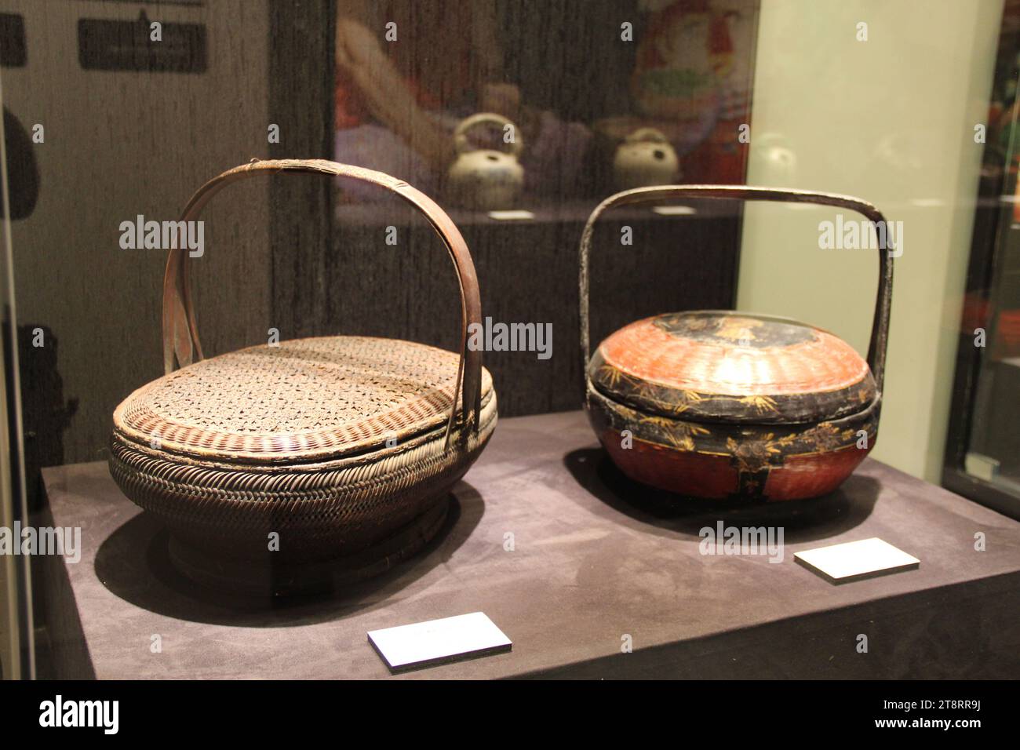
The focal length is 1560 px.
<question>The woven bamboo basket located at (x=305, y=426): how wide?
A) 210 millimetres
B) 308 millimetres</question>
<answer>B) 308 millimetres</answer>
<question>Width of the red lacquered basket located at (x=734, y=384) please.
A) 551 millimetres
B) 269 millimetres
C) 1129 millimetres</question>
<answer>B) 269 millimetres</answer>
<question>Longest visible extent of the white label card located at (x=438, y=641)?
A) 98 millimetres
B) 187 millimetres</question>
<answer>A) 98 millimetres</answer>
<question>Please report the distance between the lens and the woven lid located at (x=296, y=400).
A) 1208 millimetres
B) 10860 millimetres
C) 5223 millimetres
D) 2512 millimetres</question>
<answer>A) 1208 millimetres</answer>
